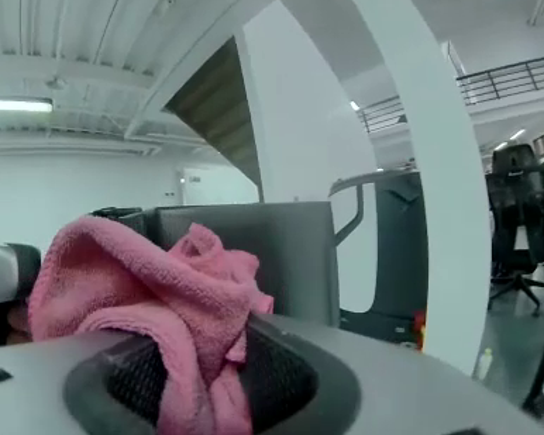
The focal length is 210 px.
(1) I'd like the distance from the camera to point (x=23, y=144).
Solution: 1464 millimeters.
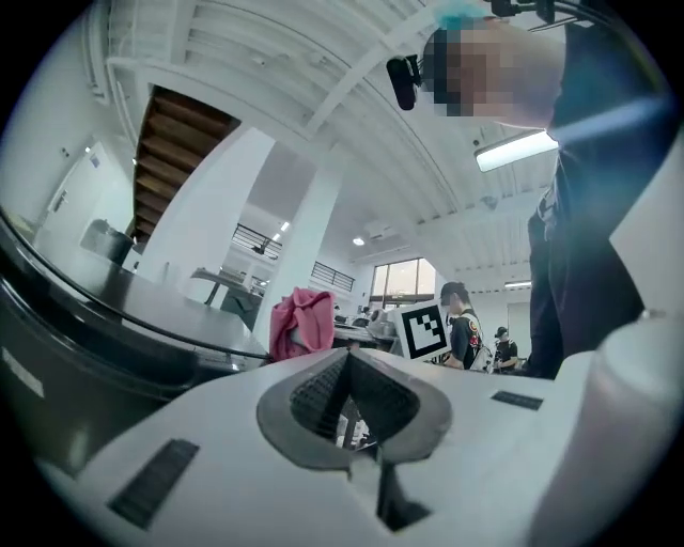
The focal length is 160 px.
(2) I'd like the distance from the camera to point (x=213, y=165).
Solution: 914 millimeters.
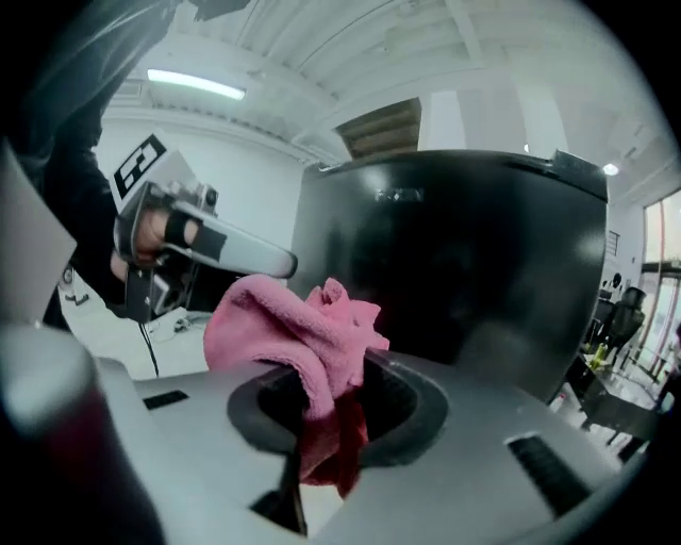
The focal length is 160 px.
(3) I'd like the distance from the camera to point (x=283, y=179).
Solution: 3012 millimeters.
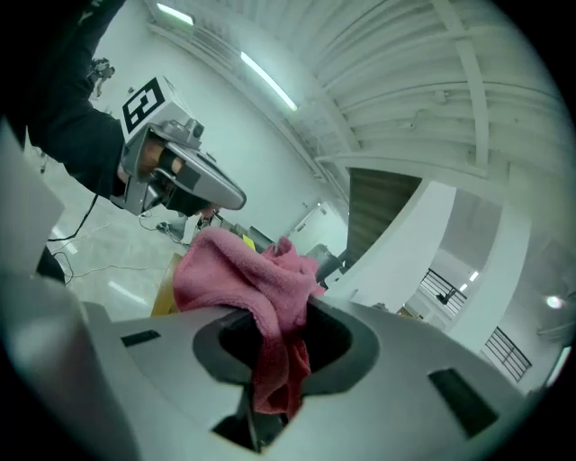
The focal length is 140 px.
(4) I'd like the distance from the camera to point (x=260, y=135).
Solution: 2786 millimeters.
